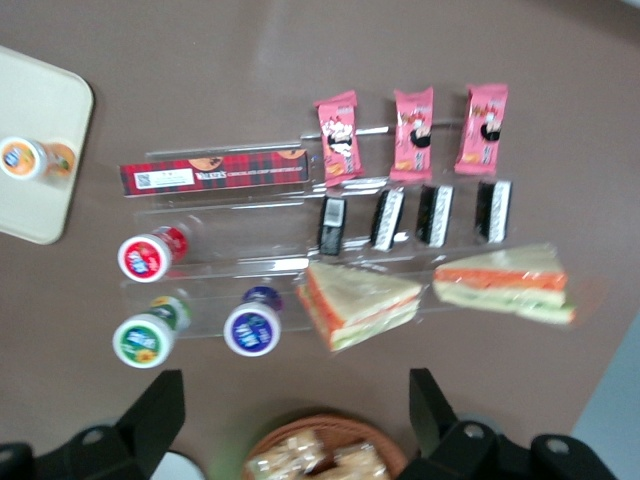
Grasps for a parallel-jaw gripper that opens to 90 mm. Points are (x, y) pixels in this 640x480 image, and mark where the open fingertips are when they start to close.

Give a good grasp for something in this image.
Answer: [[364, 212], [403, 221]]

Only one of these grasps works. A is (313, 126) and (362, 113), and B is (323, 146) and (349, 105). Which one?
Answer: A

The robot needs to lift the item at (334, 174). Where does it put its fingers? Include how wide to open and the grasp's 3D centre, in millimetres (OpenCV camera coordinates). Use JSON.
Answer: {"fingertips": [[313, 131], [360, 121]], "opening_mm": 67, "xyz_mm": [18, -162, 544]}

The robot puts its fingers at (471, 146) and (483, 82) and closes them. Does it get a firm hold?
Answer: No

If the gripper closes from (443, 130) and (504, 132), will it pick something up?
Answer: Yes

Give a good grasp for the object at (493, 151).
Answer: [[444, 125], [504, 138]]

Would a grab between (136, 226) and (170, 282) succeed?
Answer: Yes

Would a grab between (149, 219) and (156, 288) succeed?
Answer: Yes

